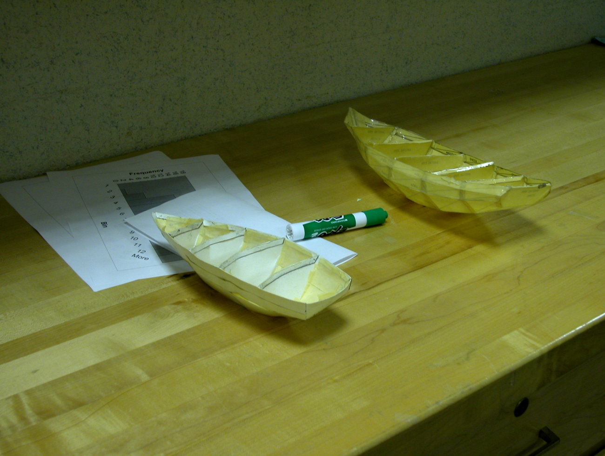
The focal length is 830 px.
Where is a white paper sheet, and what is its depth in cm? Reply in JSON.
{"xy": [233, 216], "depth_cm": 93.8}
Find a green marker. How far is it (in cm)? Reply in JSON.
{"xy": [335, 224], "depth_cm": 91.0}
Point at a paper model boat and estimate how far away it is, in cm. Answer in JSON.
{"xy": [440, 171], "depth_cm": 95.2}
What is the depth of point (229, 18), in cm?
111.5
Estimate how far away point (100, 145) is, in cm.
109.1
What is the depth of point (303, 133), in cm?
117.2
